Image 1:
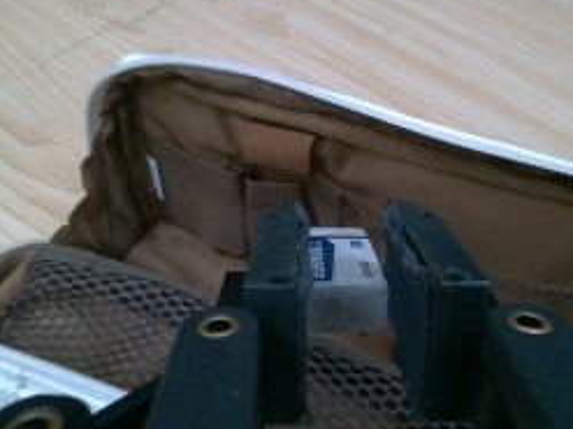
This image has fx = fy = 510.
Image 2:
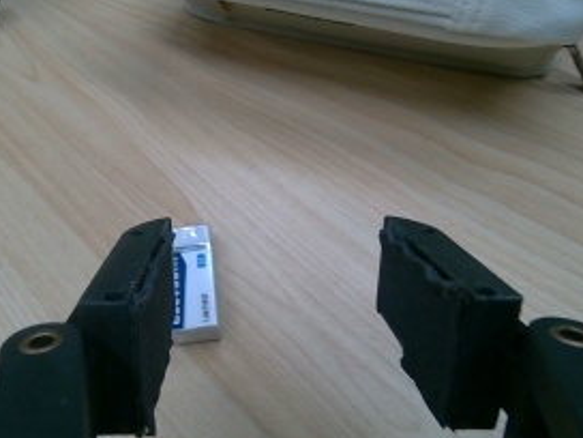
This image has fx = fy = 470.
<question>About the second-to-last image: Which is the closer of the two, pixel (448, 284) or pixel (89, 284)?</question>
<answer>Pixel (448, 284).</answer>
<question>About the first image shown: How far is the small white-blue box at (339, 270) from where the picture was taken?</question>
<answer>10.1 centimetres.</answer>
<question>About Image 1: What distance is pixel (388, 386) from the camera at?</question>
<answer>14.6 centimetres.</answer>
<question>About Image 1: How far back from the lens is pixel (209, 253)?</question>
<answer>23.0 centimetres.</answer>
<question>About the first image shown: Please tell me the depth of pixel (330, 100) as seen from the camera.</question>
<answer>14.4 centimetres.</answer>
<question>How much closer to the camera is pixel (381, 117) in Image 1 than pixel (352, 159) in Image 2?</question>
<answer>7.4 centimetres.</answer>
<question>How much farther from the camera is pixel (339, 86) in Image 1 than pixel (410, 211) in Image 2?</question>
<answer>10.8 centimetres.</answer>
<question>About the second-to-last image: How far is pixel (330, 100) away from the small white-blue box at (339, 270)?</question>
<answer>6.2 centimetres.</answer>
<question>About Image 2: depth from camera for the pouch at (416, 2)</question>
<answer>17.8 centimetres.</answer>
